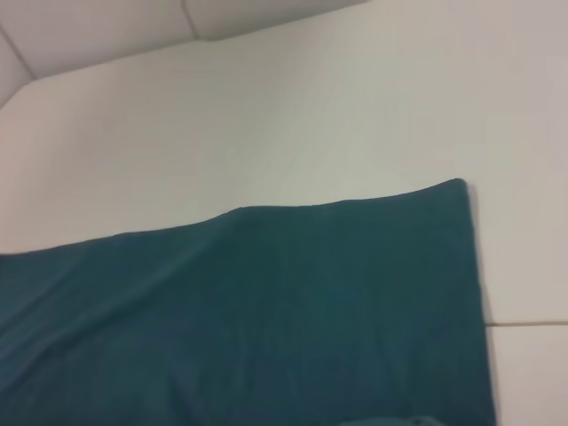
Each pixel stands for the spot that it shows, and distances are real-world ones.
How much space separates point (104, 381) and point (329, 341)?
7.42 inches

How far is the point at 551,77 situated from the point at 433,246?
236mm

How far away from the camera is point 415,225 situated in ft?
1.456

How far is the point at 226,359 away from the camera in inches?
16.13

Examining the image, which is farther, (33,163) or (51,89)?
(51,89)

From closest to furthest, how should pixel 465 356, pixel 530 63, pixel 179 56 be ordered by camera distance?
1. pixel 465 356
2. pixel 530 63
3. pixel 179 56

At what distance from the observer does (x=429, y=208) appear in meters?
0.453

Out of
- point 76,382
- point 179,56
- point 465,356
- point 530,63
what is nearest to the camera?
point 465,356

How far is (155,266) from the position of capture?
0.521 m

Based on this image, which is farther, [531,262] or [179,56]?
[179,56]

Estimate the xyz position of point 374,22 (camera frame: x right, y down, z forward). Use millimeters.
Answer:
(116, -262, 738)

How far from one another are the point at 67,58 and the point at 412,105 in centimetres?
68.5

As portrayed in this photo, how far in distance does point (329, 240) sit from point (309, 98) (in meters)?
0.251

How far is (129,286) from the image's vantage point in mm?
513

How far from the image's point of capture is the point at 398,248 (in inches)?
17.02

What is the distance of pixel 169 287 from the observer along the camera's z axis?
49.3cm

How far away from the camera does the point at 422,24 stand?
2.263 ft

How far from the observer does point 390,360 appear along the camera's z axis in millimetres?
362

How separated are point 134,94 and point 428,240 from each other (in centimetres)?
57.8

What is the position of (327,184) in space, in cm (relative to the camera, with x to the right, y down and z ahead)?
(3.8, -3.0, 52.3)

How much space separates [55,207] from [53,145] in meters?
0.174

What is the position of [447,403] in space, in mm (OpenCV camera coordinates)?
(96, 114, 328)
